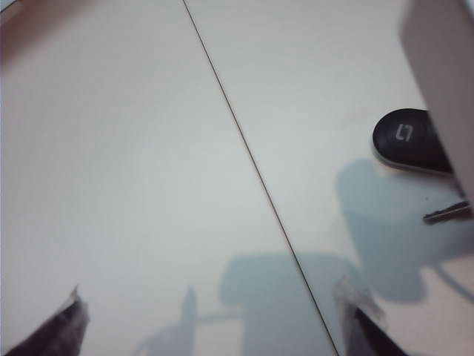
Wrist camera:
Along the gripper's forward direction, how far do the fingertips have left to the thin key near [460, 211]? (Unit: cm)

8.5 cm.

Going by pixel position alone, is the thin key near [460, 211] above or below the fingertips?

Above.

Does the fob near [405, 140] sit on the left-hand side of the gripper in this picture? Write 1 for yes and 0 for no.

0

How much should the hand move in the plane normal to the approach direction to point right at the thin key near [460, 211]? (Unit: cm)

12.4 cm to the right, then 2.3 cm down.

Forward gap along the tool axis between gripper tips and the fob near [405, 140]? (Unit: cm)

11.2 cm.

